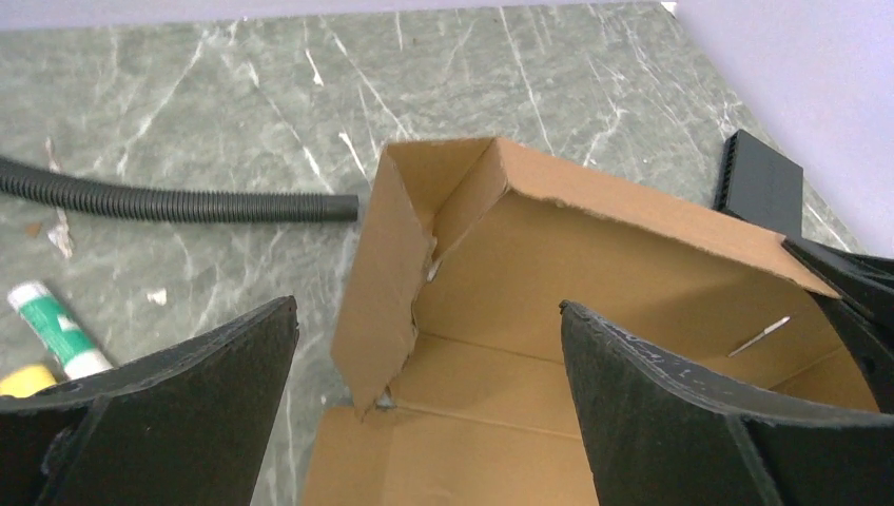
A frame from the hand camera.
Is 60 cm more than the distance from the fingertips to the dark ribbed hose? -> yes
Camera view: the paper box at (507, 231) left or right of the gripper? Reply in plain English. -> With respect to the fingers, the paper box is located on the right.
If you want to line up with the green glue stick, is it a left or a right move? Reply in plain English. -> To reach the green glue stick, the hand has to go left.
